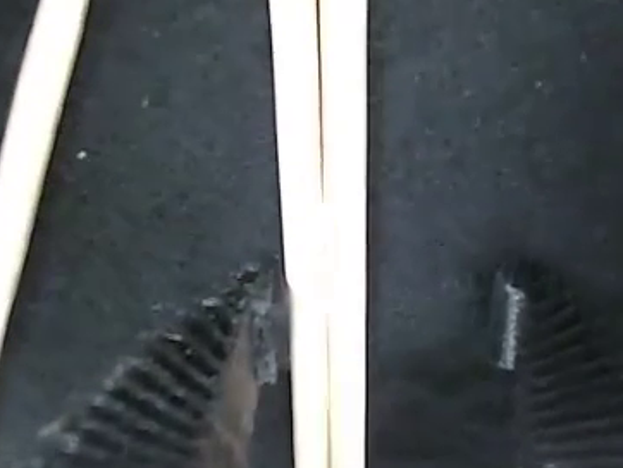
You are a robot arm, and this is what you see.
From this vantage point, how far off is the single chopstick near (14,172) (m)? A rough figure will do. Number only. 0.11
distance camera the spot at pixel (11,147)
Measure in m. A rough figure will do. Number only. 0.11
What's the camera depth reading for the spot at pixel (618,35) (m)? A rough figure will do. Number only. 0.10
